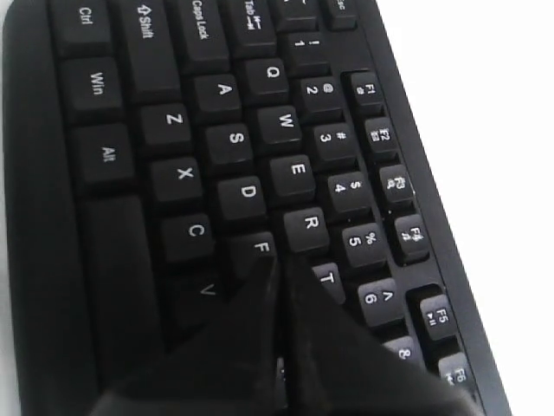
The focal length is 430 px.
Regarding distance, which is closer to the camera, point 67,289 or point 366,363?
point 366,363

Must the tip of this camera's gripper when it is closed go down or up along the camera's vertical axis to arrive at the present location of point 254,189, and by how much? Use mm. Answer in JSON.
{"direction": "up", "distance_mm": 34}

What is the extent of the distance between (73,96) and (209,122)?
43 millimetres

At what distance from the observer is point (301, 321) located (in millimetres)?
81

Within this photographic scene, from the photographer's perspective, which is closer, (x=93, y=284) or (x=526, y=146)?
(x=93, y=284)

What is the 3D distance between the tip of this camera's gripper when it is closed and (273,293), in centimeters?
2.9

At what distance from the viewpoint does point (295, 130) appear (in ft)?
0.496

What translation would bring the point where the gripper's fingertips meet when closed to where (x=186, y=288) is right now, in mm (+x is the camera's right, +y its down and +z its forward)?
(-28, -5, 7)

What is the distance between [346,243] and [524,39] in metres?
0.172

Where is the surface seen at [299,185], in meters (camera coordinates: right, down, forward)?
(0.008, -0.002, 0.146)

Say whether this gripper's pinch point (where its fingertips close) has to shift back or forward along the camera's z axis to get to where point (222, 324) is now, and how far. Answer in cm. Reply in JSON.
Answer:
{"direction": "back", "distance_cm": 4.1}

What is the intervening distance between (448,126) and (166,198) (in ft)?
0.452

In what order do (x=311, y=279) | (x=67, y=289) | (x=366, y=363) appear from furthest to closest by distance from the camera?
(x=67, y=289), (x=311, y=279), (x=366, y=363)

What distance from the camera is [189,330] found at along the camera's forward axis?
125 millimetres

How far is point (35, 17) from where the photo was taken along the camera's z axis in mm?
143

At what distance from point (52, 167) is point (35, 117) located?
0.70 inches

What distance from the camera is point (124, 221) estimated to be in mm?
129

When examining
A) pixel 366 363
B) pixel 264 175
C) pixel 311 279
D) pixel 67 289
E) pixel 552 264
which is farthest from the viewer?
pixel 552 264

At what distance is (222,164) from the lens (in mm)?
141

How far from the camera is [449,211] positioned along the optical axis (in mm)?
189

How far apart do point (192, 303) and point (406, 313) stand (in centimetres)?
7.3

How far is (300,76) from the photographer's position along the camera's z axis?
161mm

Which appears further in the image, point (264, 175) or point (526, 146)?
point (526, 146)

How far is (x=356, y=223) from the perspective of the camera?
0.491ft

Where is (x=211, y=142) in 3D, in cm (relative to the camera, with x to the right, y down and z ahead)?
(-2.1, -1.6, 14.2)

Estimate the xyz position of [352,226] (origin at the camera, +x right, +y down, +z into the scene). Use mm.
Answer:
(26, 13, 147)

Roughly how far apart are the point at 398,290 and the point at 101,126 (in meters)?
0.112
